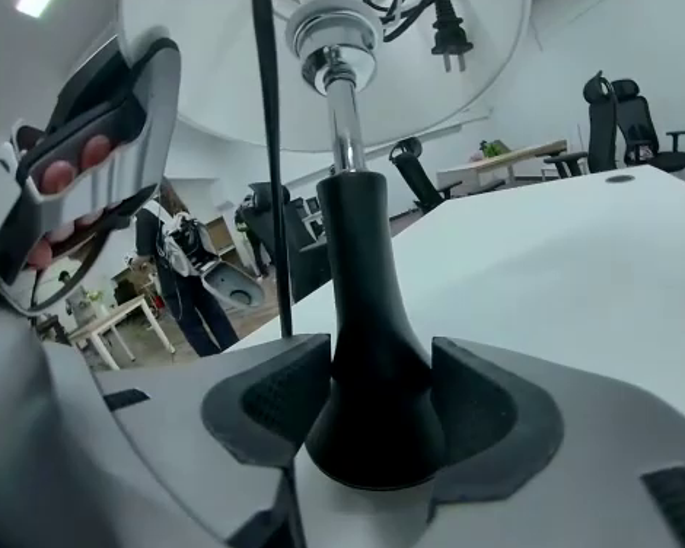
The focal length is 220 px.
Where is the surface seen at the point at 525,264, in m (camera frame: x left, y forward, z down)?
(-0.211, 0.205, -0.003)

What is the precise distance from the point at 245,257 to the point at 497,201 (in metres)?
4.827

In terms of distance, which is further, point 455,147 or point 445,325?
point 455,147

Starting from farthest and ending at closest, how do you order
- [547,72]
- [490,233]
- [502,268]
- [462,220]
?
[547,72] > [462,220] > [490,233] > [502,268]

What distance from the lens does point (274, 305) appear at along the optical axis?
2674 millimetres

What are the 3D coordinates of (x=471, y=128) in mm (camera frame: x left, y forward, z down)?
(-2567, 3337, -2891)

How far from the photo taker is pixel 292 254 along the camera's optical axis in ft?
3.835

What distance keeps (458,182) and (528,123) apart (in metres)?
2.755

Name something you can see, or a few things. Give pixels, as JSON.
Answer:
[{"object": "plug", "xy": [448, 22]}, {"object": "black stem", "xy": [356, 289]}]

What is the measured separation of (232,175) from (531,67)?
18.986 ft

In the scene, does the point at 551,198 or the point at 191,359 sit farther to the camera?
the point at 191,359

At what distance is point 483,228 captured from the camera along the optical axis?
1.135ft

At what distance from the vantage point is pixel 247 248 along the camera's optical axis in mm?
4439

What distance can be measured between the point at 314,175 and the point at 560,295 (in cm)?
445.6

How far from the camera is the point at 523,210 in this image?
0.331 metres

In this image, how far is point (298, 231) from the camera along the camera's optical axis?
1.385 metres

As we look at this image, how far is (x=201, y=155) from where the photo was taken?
371.1cm

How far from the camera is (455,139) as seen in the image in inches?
137.03
